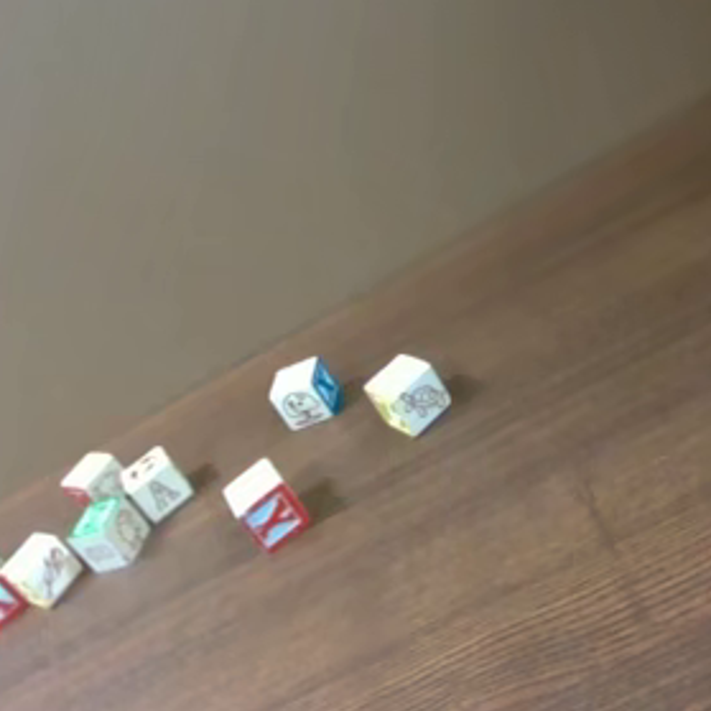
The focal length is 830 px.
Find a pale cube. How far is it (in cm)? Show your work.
Location: (304, 393)
Edge pixels: (273, 406), (335, 382)
Size in the image = sqrt((335 - 273)^2 + (406 - 382)^2) = 66 px
Real size ≈ 4.1 cm
Distance from the camera = focal length * real size / size in the image = 830 * 4.1 / 66 = 51.6 cm
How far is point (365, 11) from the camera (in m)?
0.577
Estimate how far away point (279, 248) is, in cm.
63.2
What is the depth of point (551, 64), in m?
0.610
